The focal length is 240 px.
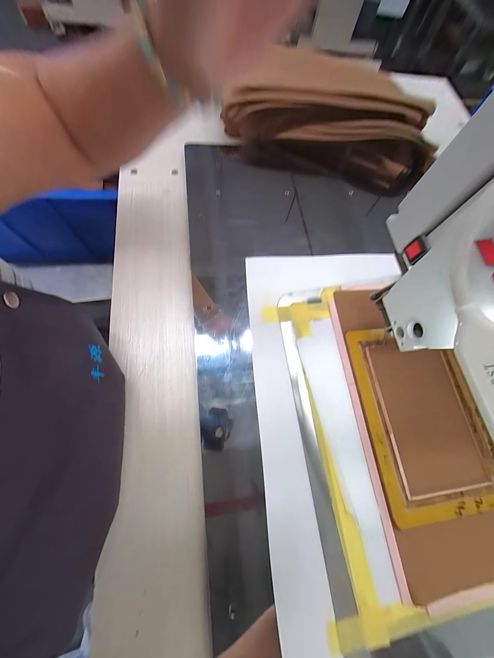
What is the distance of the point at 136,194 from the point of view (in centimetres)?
40.5

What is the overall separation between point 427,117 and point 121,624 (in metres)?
0.83

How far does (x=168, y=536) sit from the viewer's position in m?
0.27

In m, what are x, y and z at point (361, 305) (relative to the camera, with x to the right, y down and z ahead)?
(0.167, -0.034, 0.354)

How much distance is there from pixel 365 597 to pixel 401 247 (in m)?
0.36

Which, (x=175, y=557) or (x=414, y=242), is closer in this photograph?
(x=414, y=242)

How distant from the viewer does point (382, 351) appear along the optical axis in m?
0.34

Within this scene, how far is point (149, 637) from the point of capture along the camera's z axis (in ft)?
0.78

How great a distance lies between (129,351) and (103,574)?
0.23 meters

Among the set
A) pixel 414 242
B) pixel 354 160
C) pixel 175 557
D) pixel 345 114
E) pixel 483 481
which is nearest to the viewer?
pixel 414 242

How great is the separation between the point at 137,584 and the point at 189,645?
0.248 feet

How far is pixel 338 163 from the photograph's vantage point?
48.5 centimetres

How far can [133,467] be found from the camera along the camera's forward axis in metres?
0.28

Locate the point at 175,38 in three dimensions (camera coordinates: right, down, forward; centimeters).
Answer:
(-4.6, -18.7, 15.6)

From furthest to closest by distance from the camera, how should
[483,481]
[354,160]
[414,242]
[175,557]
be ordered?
[354,160] > [483,481] > [175,557] > [414,242]

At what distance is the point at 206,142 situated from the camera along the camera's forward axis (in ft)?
1.47

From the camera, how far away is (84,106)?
225 mm

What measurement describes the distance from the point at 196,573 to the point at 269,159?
66.5 centimetres

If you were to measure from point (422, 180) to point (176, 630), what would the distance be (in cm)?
48.8

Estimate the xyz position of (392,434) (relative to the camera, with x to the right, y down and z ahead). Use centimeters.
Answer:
(17.9, 13.0, 30.0)

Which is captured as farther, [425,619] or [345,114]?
[345,114]

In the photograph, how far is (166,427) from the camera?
0.978 ft

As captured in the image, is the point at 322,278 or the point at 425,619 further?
the point at 322,278
